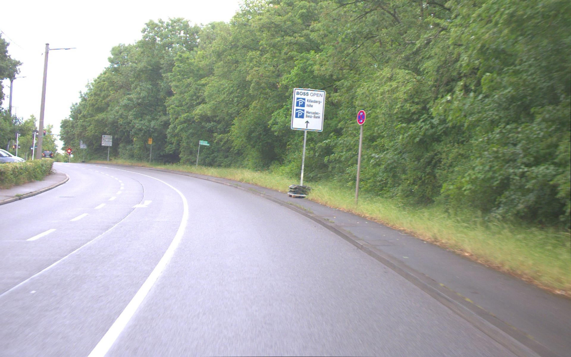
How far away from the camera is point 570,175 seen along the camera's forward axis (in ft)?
62.0

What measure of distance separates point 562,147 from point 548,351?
12.1 meters

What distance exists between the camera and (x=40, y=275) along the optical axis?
526 inches

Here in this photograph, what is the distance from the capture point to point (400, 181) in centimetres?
3467

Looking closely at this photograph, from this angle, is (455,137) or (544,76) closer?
(544,76)

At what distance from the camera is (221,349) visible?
8407mm

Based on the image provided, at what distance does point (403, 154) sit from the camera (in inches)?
1336

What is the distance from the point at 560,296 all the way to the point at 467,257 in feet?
14.5

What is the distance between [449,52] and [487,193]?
567cm

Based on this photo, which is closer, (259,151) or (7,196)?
(7,196)

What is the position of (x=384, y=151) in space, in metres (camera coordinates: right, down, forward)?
(3.70, -0.85, 37.47)

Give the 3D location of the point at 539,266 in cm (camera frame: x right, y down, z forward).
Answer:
(324, 115, 1292)

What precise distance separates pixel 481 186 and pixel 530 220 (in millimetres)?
1300

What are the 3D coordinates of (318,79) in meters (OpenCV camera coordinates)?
(1.72, -4.62, 49.59)

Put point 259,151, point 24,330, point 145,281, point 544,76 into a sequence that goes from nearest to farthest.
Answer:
point 24,330 → point 145,281 → point 544,76 → point 259,151

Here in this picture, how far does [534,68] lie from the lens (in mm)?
19538

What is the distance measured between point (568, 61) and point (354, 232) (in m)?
5.49

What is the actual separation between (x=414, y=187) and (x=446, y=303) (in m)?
20.2

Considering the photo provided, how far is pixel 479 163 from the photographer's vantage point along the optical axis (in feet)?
79.9

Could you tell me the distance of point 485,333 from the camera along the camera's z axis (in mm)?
9189

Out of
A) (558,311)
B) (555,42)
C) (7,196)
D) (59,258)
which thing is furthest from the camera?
(7,196)

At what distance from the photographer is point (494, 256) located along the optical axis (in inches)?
582

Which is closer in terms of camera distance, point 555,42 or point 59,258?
point 59,258
